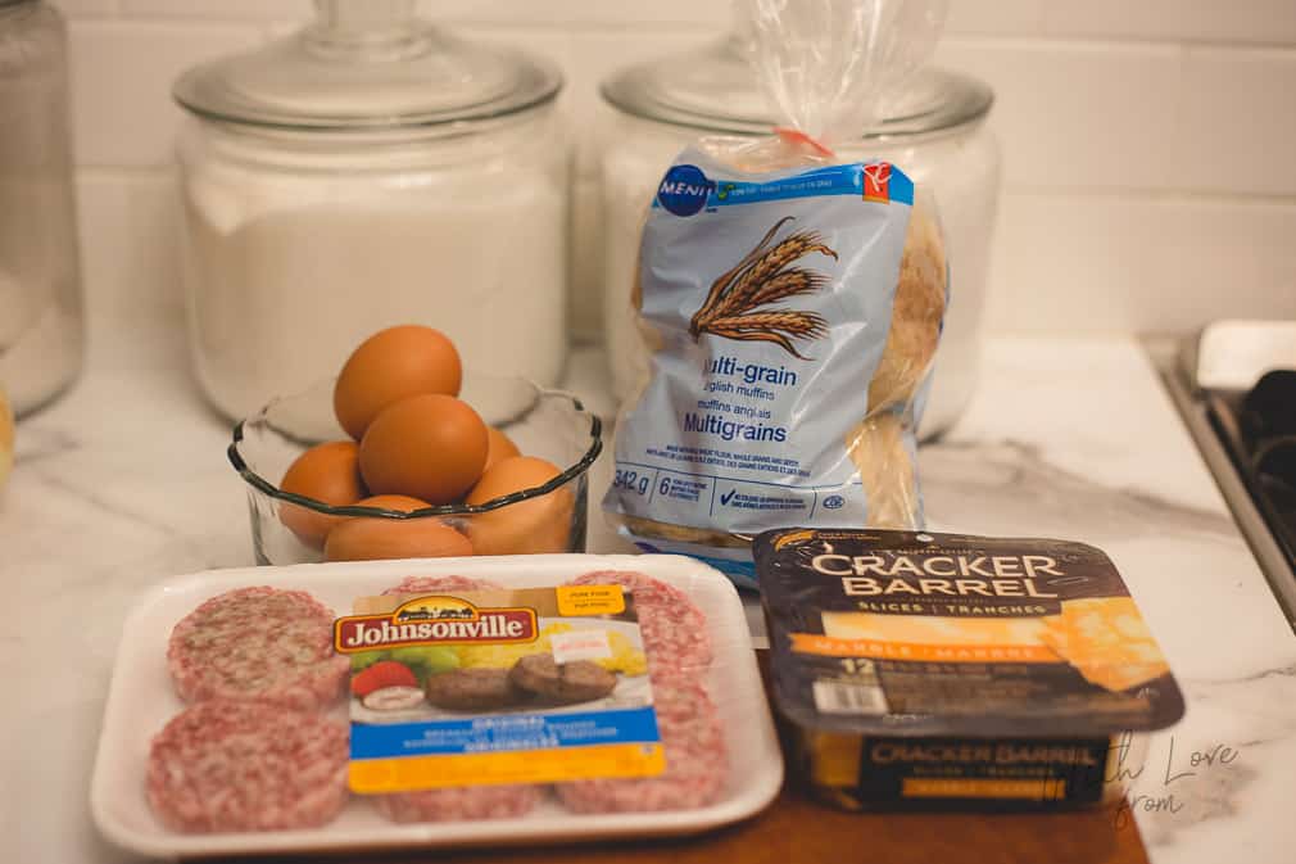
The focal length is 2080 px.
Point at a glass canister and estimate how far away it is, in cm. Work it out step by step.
Position in the image: (739, 109)
Edges: (599, 148), (992, 222)
Size in the image = √((992 - 599)² + (222 - 148)²) = 400 px
Physical size ≈ 19.4 cm
Distance = focal length · physical size / size in the image = 2080 · 19.4 / 400 = 100.9 cm
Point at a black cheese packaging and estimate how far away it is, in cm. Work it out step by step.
Position in the image: (956, 668)
Edges: (770, 633), (1182, 708)
Size in the image = √((1182 - 770)² + (708 - 633)²) = 419 px
Physical size ≈ 15.4 cm
Distance = focal length · physical size / size in the image = 2080 · 15.4 / 419 = 76.4 cm
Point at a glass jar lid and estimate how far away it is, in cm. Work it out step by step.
Position in the image: (746, 105)
Edges: (602, 90), (991, 105)
Size in the image = √((991 - 602)² + (105 - 90)²) = 389 px
Physical size ≈ 18.7 cm
Distance = focal length · physical size / size in the image = 2080 · 18.7 / 389 = 100.0 cm
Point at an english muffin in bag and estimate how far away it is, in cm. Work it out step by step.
Position in the image: (779, 354)
Edges: (721, 569), (829, 167)
Size in the image = √((829 - 721)² + (569 - 167)²) = 416 px
Physical size ≈ 17.7 cm
Distance = focal length · physical size / size in the image = 2080 · 17.7 / 416 = 88.5 cm
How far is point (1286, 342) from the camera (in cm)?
114.4
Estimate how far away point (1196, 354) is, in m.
1.15
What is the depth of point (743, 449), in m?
0.88
